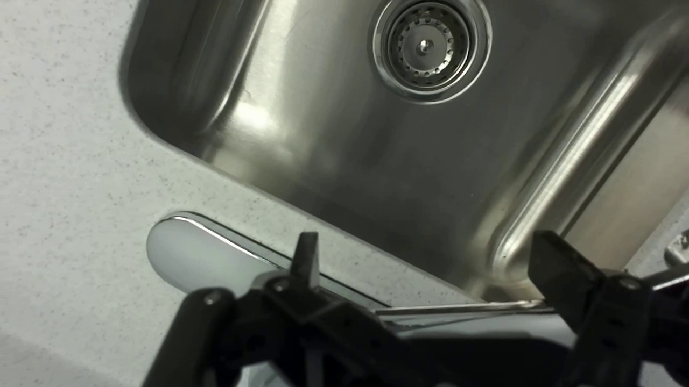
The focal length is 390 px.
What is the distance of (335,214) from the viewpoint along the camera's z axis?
1.386 ft

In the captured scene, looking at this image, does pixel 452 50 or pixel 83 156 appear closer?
pixel 83 156

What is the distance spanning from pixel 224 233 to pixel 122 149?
3.58 inches

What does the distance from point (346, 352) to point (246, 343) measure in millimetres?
42

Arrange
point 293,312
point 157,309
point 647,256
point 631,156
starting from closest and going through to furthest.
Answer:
point 293,312 → point 647,256 → point 157,309 → point 631,156

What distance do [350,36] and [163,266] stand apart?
10.71 inches

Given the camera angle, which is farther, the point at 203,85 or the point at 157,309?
the point at 203,85

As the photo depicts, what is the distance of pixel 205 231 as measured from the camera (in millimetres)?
279

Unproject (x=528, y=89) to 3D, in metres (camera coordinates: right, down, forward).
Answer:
(0.182, -0.105, 0.394)

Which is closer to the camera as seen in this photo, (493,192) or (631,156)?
(631,156)

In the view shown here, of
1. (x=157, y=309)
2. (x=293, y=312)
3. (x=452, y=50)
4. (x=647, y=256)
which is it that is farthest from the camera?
(x=452, y=50)

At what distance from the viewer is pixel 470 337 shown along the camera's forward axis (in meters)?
0.096

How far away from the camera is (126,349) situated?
0.322 m

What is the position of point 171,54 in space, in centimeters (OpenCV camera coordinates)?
(-14.9, -12.0, 33.6)

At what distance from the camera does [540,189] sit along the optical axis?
1.318ft

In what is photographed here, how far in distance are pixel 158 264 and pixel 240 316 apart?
209 millimetres

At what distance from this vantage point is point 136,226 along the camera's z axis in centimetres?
29.1

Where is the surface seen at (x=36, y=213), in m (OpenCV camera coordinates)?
(-0.229, 0.014, 0.293)

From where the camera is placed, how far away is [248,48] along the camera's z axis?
0.391 m

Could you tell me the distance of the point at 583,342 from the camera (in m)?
0.085

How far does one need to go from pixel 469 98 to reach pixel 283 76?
0.190 metres

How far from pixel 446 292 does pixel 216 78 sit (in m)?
0.290

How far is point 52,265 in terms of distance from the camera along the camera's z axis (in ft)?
1.000
